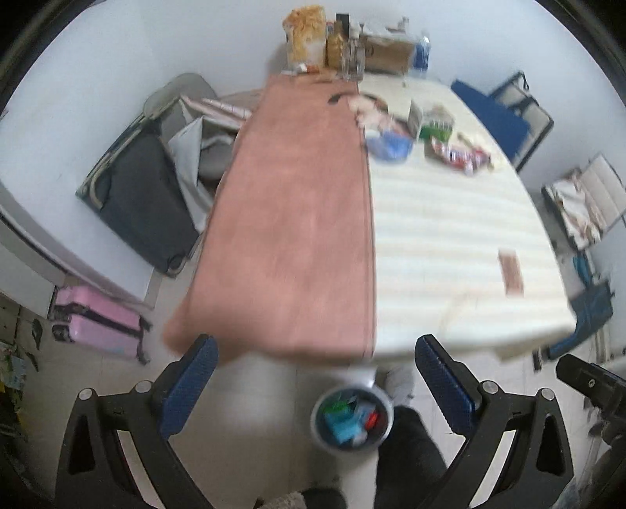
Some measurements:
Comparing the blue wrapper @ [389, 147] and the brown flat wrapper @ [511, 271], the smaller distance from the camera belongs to the brown flat wrapper.
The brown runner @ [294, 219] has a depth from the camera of 36 cm.
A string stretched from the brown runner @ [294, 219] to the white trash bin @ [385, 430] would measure 66 cm.
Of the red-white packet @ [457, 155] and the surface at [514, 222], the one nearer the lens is the surface at [514, 222].
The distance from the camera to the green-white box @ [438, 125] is 43 cm.
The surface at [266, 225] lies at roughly 36 cm from the camera.
